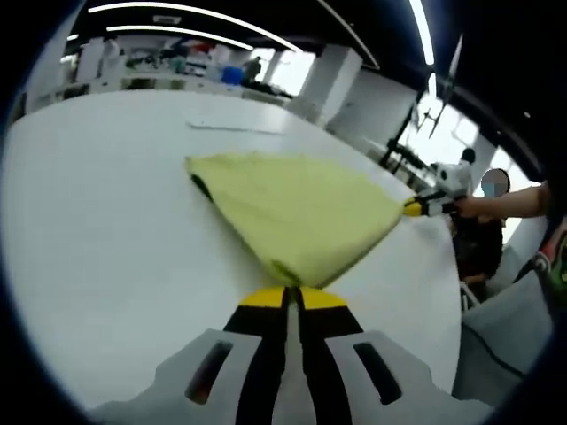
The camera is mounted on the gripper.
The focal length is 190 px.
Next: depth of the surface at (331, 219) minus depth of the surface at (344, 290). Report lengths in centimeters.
7.2
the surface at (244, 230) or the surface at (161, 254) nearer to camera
surface at (161, 254)
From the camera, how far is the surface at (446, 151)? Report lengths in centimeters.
301.7
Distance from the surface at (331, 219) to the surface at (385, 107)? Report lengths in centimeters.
487.9
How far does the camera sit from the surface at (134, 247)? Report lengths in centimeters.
9.7
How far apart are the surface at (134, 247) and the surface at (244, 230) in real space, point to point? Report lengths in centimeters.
9.0
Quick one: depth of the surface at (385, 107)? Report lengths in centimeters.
373.7
